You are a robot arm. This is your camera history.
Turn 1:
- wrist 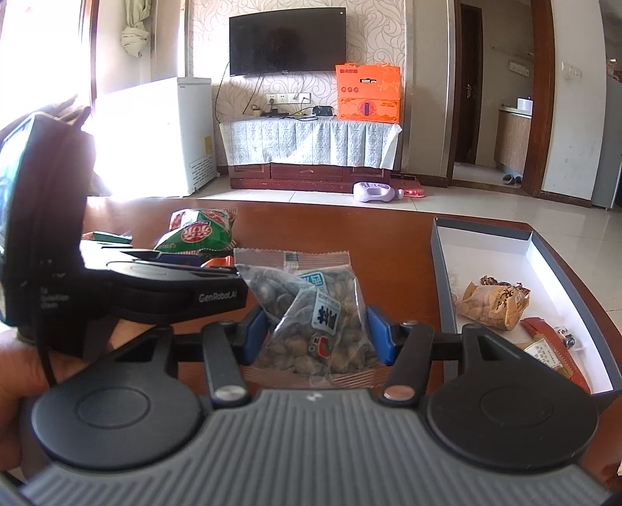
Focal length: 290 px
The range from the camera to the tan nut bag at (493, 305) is 23.1 cm.
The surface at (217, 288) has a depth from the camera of 13.8 cm.
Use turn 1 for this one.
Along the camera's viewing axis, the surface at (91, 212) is 55.9 cm out.
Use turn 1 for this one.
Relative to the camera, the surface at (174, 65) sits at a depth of 205.3 cm.
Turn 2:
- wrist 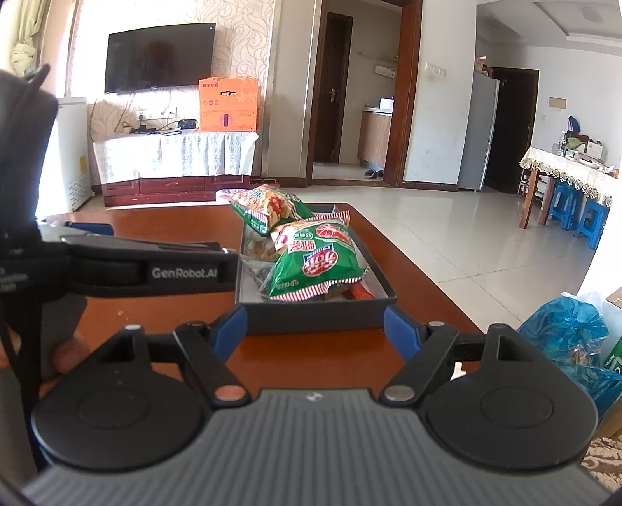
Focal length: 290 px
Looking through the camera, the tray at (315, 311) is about 29.3 cm away.
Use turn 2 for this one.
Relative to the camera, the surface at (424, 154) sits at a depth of 286.4 cm.
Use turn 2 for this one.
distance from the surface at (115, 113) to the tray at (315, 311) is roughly 256.7 cm
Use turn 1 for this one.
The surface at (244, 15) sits 175.1 cm from the camera.
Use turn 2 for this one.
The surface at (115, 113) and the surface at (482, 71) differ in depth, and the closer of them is the surface at (115, 113).
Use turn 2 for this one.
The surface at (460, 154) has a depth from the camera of 300.4 cm.
